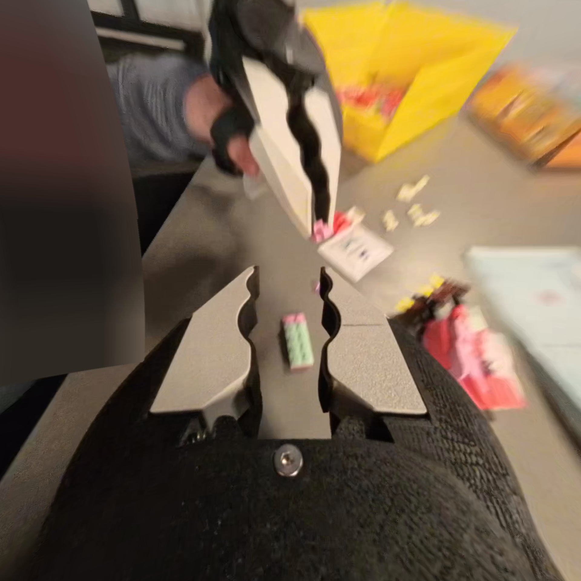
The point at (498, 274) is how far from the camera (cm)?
About 23.3 cm
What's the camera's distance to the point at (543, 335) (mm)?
About 197 mm
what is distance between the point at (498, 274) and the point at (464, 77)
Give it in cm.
About 30.3 cm
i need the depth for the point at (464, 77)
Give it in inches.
About 13.3 in
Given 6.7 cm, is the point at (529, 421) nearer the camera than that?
No
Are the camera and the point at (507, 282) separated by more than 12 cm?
Yes
